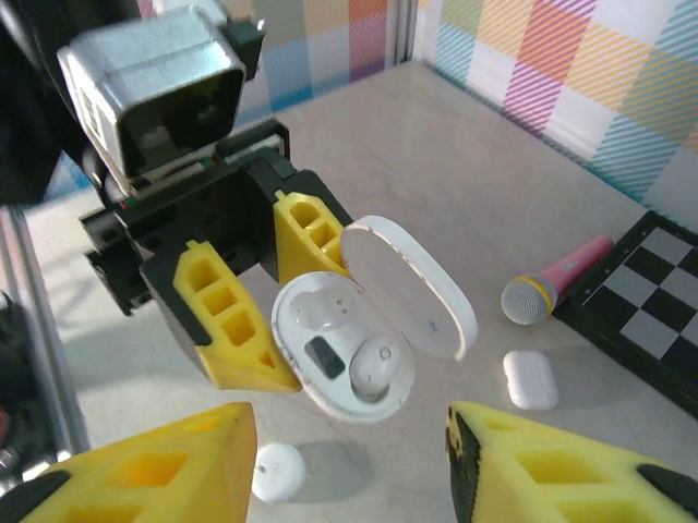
Input: I need to know whether the small white oblong case near (x=531, y=378) is less than 600 mm from the hand's fingertips.
Options: No | Yes
Output: Yes
Input: Teleop check — nudging the hand 700 mm forward, would it still be short of the pink microphone near (x=555, y=278)?
Options: No | Yes
Output: No
Input: For the next grasp on the pink microphone near (x=555, y=278), shift left or shift right?
Options: left | right
Output: right
